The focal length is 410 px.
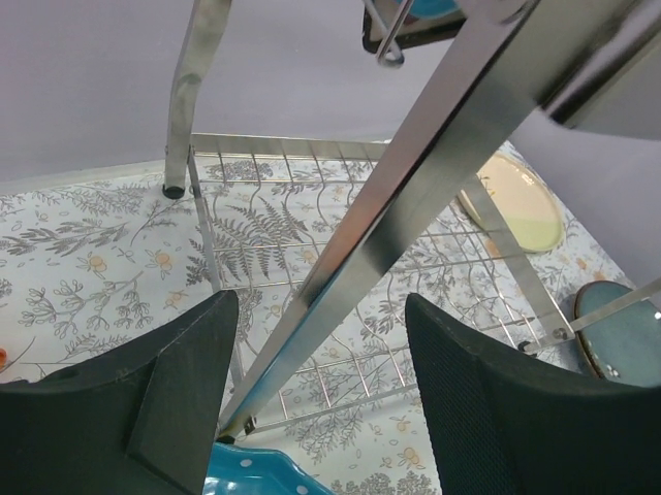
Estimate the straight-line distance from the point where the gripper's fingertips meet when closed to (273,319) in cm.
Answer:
26.4

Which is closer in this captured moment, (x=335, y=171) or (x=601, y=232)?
(x=335, y=171)

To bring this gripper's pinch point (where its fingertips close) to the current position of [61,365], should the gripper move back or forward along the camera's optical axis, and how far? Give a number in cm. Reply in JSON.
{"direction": "forward", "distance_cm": 16.8}

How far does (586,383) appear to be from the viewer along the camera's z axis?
6.6 centimetres

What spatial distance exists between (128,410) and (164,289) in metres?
0.333

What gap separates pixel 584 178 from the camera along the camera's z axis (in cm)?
72.6

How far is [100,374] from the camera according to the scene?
72 millimetres

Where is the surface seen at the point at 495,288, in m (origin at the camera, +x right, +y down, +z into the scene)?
(0.233, 0.050, 0.543)

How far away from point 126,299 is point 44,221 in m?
0.110

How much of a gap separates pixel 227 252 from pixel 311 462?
0.715 ft

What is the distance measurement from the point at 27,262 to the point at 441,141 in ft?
1.291

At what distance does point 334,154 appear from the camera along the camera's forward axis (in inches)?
19.30

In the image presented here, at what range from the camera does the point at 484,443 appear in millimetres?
74

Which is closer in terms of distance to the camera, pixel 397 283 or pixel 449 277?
pixel 397 283

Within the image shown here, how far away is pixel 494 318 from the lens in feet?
1.688

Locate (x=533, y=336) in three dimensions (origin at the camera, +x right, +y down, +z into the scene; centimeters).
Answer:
(27.3, 11.1, 52.0)

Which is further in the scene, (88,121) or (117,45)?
(88,121)

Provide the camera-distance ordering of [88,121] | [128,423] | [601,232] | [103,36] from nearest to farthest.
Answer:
1. [128,423]
2. [103,36]
3. [88,121]
4. [601,232]

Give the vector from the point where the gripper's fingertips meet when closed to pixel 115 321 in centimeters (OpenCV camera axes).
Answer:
(-17.9, 4.3, 20.1)

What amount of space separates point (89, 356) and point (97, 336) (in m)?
0.017

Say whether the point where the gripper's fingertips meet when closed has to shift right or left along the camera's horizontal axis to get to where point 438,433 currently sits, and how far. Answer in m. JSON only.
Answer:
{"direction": "right", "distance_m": 0.031}

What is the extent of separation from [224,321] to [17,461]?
8.4 centimetres

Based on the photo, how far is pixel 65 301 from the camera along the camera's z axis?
34.4 centimetres

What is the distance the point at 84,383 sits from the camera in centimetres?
6.6

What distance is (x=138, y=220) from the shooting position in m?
0.411

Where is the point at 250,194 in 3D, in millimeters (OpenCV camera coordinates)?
(-85, -68, 481)

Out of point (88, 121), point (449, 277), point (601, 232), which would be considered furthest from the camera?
point (601, 232)
